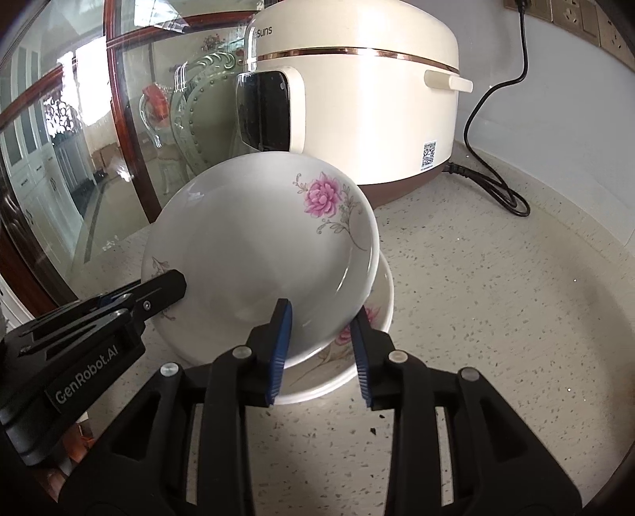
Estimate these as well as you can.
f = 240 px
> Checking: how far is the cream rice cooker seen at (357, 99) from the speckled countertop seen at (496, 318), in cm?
20.2 centimetres
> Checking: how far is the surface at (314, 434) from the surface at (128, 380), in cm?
13.9 centimetres
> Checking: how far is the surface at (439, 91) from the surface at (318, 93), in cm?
12.2 centimetres
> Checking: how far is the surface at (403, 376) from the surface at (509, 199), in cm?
35.4 centimetres
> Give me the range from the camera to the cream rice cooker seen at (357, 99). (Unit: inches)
6.4 inches
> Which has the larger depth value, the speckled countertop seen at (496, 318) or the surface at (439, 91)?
The surface at (439, 91)
